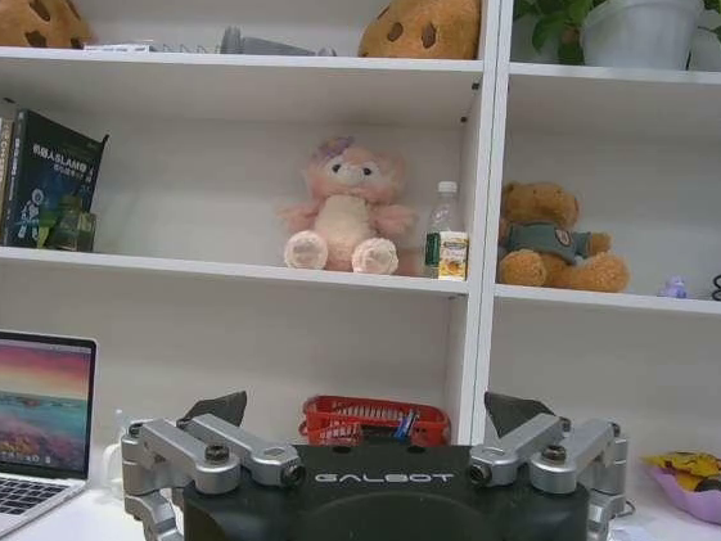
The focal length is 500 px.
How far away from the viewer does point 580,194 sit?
3.281 ft

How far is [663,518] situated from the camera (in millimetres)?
794

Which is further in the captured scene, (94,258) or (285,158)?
(285,158)

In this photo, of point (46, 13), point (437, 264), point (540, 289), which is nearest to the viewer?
point (540, 289)

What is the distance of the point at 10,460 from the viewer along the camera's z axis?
0.69 meters

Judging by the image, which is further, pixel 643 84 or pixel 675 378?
pixel 675 378

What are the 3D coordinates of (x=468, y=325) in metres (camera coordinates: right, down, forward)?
(0.162, 0.084, 0.761)

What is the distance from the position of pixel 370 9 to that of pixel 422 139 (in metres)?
0.29

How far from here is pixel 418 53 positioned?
0.89m

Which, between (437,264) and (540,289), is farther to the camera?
(437,264)

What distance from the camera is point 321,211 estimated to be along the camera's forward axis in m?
0.91

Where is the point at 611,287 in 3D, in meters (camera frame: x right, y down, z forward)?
(0.387, 0.026, 0.788)

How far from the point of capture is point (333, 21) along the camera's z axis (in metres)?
1.05

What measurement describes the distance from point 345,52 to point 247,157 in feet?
0.97

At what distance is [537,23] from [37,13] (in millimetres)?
922

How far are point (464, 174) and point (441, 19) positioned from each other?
26.1cm

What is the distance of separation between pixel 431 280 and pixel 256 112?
0.52m

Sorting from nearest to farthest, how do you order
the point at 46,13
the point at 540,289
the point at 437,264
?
the point at 540,289, the point at 437,264, the point at 46,13

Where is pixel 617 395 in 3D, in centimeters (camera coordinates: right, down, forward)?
(49.1, 23.9, 96.6)

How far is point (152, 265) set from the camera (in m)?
0.80

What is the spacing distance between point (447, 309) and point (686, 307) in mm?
398

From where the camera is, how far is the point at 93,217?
956 mm

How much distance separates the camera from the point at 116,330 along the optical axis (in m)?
1.03
